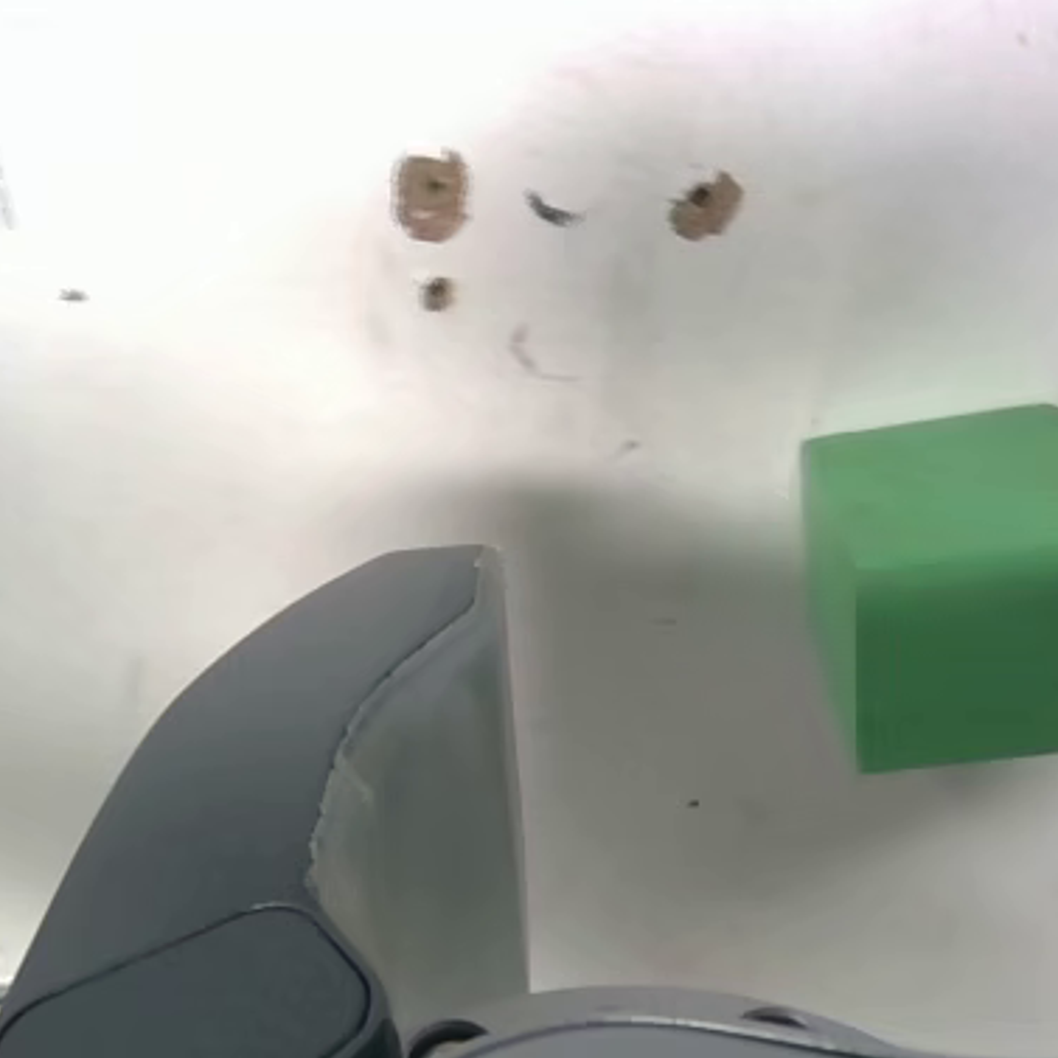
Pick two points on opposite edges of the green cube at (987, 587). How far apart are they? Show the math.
Real span ≈ 5.5 cm
Edges: (967, 414), (1007, 760)
Span in pixels = √((1007 − 967)² + (760 − 414)²) = 348 px
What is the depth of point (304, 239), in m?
0.164
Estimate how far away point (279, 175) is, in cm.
15.8
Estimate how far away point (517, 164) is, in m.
0.156
